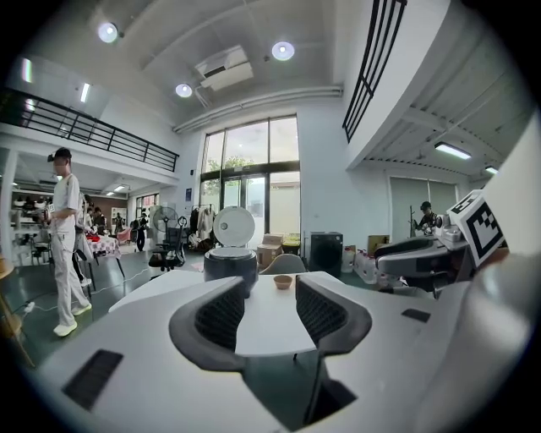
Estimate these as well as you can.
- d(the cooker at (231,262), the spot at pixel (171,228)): 4.98 metres
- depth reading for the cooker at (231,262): 0.61 metres
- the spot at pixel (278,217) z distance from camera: 3.95 metres
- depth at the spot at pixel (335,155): 3.30 metres
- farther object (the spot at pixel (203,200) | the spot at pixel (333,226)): The spot at pixel (203,200)
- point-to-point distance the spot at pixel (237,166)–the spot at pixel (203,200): 1.90 metres
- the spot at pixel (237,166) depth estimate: 4.32 metres
